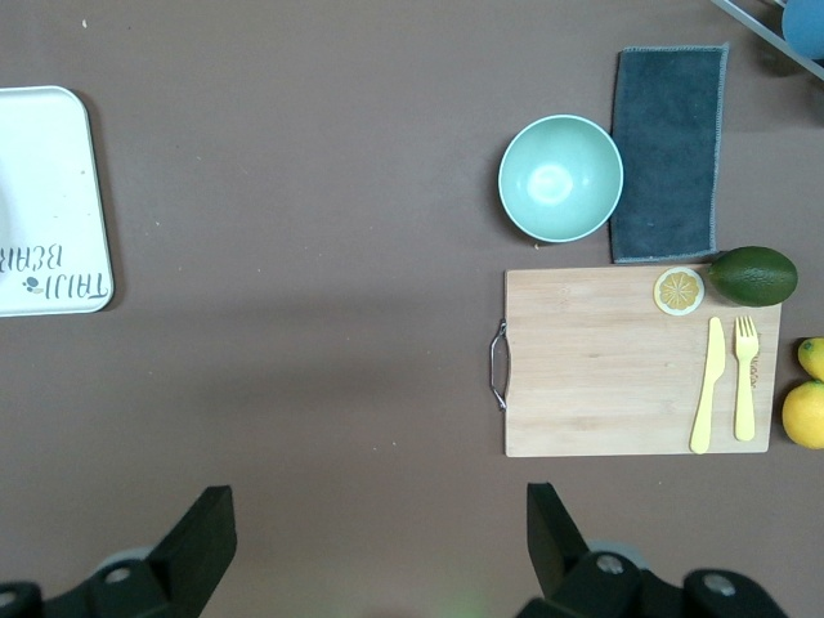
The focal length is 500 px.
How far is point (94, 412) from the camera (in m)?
0.65
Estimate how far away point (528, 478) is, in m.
0.64
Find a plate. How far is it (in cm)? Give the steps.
Location: (56, 267)
Edge pixels: (56, 86), (56, 313)
Span in pixels = 313 - 86 = 227 px
True span ≈ 27.1 cm
Distance from the camera = focal length * true span / span in pixels = 500 * 27.1 / 227 = 59.7 cm
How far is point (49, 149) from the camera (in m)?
0.59
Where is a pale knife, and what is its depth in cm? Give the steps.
Location: (716, 350)
Edge pixels: (698, 453), (720, 321)
Span in pixels = sqrt((720 - 698)^2 + (453 - 321)^2) = 134 px
True span ≈ 16.8 cm
Distance from the camera = focal length * true span / span in pixels = 500 * 16.8 / 134 = 62.7 cm
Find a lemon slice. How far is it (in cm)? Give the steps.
Location: (679, 286)
Edge pixels: (654, 290), (703, 290)
Span in pixels = 703 - 654 = 49 px
True span ≈ 5.7 cm
Distance from the camera = focal length * true span / span in pixels = 500 * 5.7 / 49 = 58.2 cm
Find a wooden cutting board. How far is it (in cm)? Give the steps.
Location: (605, 367)
Edge pixels: (510, 362), (775, 357)
Span in pixels = sqrt((775 - 510)^2 + (362 - 357)^2) = 265 px
True span ≈ 32.3 cm
Distance from the camera = focal length * true span / span in pixels = 500 * 32.3 / 265 = 60.9 cm
